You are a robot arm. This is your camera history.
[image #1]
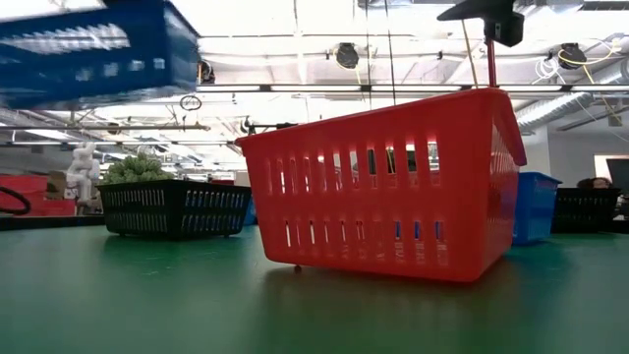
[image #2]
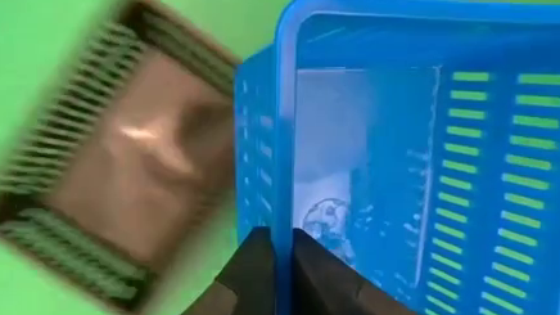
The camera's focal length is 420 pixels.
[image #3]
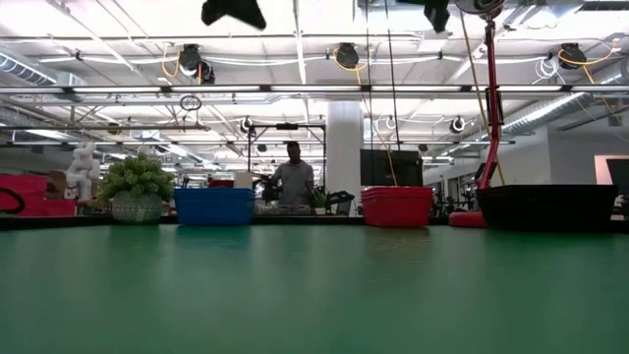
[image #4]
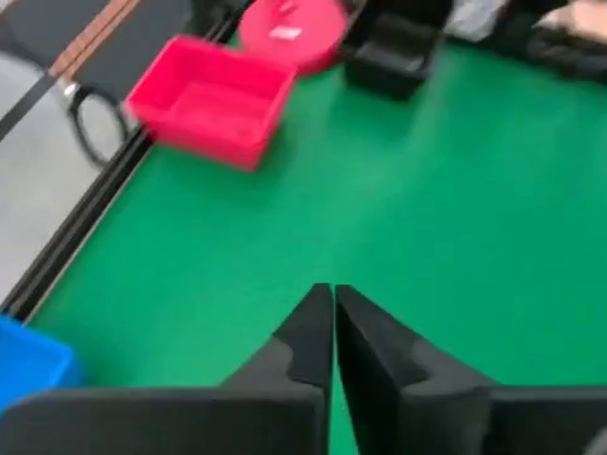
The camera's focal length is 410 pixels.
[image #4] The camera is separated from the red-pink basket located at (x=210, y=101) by 51 centimeters.
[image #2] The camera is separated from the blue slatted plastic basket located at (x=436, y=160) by 18 centimeters.
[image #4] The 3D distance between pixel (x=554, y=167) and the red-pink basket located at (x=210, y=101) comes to 42 centimeters.
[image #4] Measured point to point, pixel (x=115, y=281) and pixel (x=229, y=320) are 13 centimeters apart.
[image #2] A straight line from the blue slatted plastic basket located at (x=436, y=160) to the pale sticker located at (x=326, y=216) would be 5 centimeters long.
